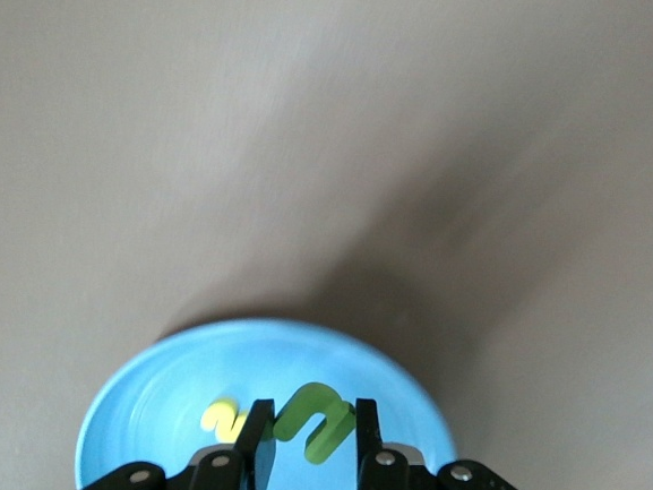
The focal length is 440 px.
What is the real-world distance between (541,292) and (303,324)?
0.124 metres

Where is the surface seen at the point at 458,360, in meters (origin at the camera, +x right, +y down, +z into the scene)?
(0.071, 0.062, 0.231)

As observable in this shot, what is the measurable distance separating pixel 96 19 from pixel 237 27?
6.0 centimetres

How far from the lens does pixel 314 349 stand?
8.60 inches

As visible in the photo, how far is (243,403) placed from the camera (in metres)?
0.234

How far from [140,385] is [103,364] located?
1.09 inches

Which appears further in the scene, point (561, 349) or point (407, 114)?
point (561, 349)

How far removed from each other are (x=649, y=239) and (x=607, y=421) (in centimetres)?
10.7

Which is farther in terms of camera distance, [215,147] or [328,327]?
[328,327]

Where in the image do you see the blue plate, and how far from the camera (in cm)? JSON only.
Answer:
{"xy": [145, 401], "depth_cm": 23.2}

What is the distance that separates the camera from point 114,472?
11.0 centimetres

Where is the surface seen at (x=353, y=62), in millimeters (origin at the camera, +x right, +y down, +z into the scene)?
(12, -80, 194)

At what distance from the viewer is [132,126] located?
20.3 cm

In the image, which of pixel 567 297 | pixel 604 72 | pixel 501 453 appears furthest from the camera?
pixel 501 453

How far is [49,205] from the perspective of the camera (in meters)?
0.214

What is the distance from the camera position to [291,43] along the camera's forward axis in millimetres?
193

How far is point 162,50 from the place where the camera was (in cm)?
19.5

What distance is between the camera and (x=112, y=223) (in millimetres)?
216
